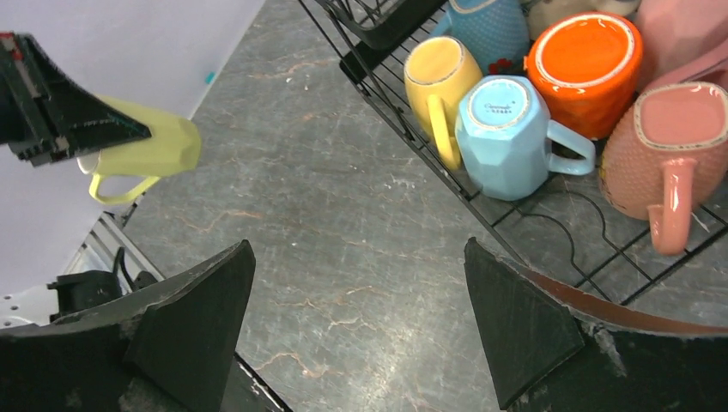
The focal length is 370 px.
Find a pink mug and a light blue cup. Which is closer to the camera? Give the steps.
Pink mug: pixel (663, 167), depth: about 24.6 cm
Light blue cup: pixel (506, 129), depth: about 28.1 cm
Depths: 24.6 < 28.1
Closer to the camera: pink mug
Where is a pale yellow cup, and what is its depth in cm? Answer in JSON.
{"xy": [443, 73], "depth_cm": 33.2}
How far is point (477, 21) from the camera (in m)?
0.345
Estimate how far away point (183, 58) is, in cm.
73.1
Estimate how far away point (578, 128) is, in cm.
33.4
